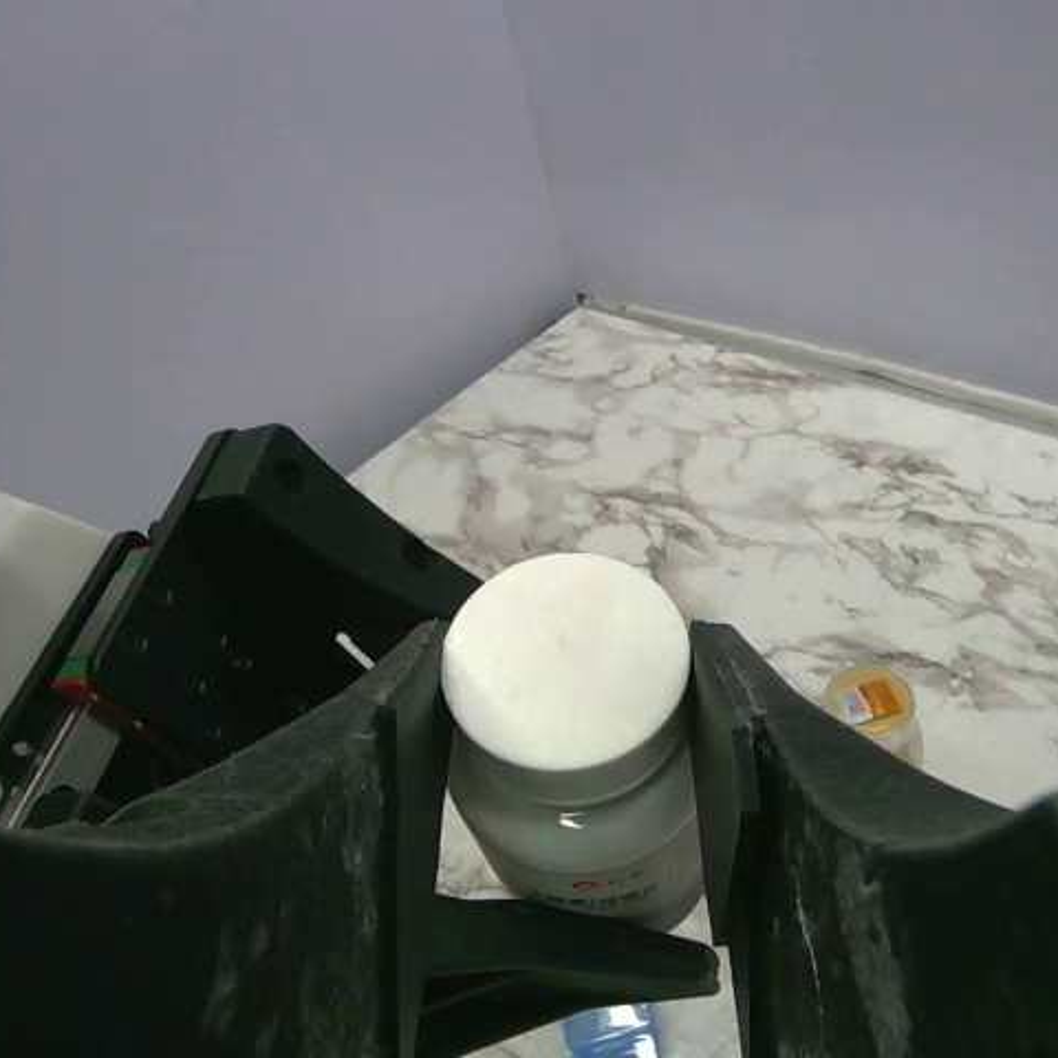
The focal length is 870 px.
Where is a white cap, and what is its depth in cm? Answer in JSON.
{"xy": [567, 655], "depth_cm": 13.4}
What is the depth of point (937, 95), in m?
0.573
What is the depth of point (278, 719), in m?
0.179
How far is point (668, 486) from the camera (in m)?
0.665
